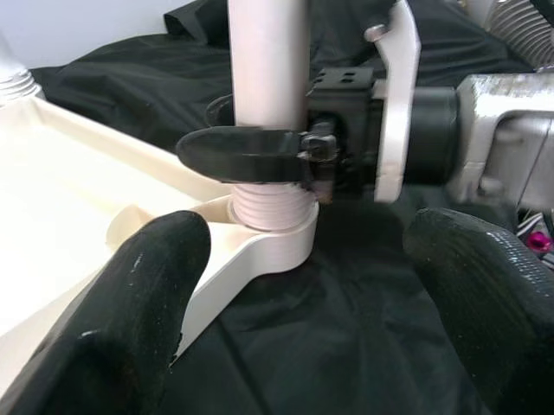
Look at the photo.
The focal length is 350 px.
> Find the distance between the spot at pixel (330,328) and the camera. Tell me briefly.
0.217 m from the camera.
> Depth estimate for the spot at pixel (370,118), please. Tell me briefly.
Close to 0.160 m.
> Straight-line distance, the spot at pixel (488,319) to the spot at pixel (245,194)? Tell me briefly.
0.152 m or so.
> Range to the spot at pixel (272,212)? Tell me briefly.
Depth: 0.207 m.
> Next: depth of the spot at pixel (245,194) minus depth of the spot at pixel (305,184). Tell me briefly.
Roughly 0.032 m farther from the camera.
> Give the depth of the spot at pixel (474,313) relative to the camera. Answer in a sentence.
The spot at pixel (474,313) sits about 0.071 m away.
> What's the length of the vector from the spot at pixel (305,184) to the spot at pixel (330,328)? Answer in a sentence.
It's about 0.098 m.
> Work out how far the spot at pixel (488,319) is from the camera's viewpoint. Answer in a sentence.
The depth is 0.067 m.
